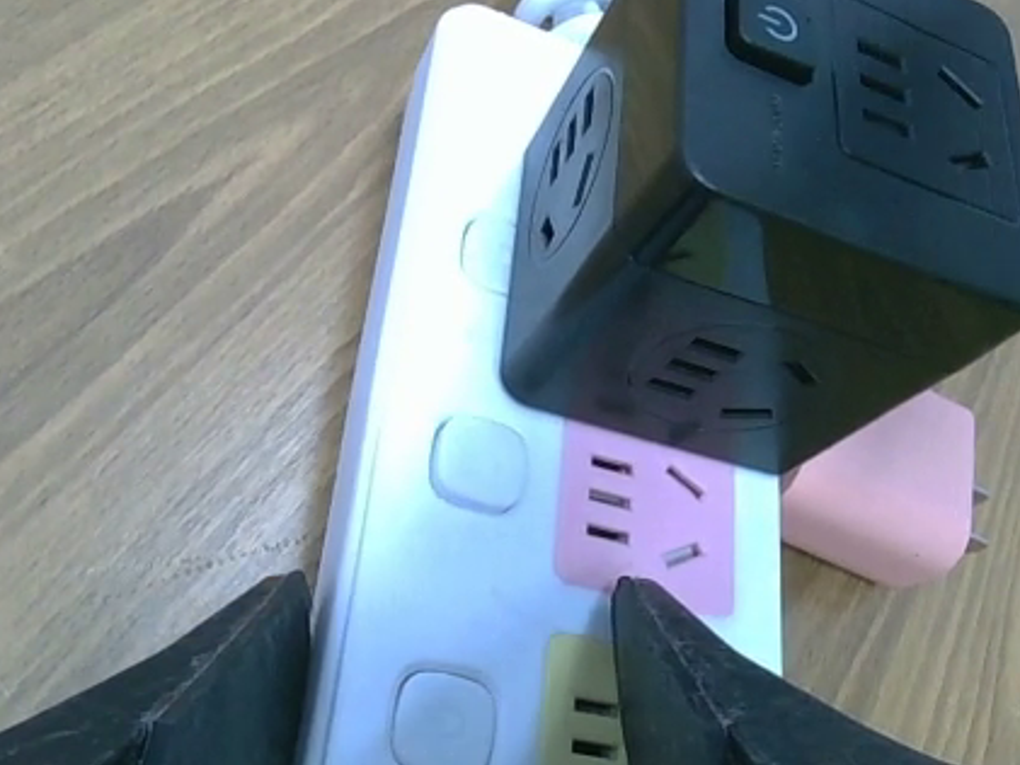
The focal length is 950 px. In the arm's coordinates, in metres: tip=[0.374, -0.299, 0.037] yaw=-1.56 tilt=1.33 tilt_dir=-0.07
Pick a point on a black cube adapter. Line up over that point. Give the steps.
Black cube adapter: at (778, 211)
Where the gripper would land: (461, 595)
Gap right in the image ≈ 0.019 m
Gap up in the image ≈ 0.029 m
Image right, in the arm's axes = (cos(yaw), sin(yaw)) = (cos(-1.56), sin(-1.56)) = (0.011, -1.000)
Image up, in the arm's axes = (-sin(yaw), cos(yaw)) = (1.000, 0.011)
Move = gap right × image right + gap up × image up = 0.019 × (0.011, -1.000) + 0.029 × (1.000, 0.011) = (0.029, -0.019) m
Goal = tip + move = (0.374, -0.299) + (0.029, -0.019) = (0.403, -0.318) m
Distance to move = √(0.029² + (-0.019)²) = 0.035 m
Already lined up (within 0.02 m)? 0.035 ≥ 0.02, so no
